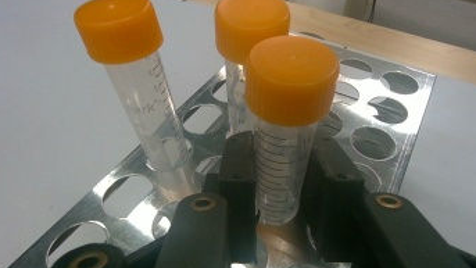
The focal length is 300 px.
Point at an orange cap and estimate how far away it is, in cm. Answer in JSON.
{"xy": [117, 22], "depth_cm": 7.5}
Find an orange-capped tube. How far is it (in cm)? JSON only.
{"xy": [292, 64], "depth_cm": 6.0}
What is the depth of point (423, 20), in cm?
167.1
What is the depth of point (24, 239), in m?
0.175
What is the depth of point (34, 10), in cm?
34.3
